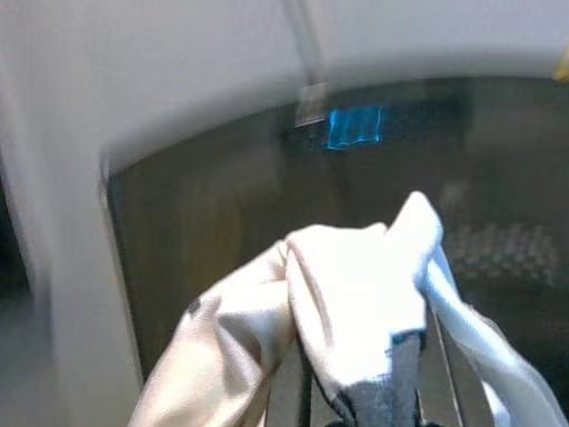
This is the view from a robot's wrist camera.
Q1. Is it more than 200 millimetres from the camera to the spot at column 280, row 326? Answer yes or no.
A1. No

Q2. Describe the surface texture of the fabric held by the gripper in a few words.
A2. Smooth, with folds and creases

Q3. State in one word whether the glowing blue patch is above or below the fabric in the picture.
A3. Above

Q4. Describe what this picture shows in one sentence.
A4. A dark gripper holds a bunched-up white cloth in front of a blurry pale surface with a large dark panel that has a glowing blue patch near its top.

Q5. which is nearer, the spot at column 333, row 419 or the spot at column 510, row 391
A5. The spot at column 333, row 419

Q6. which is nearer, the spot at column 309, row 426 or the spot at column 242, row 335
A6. The spot at column 309, row 426

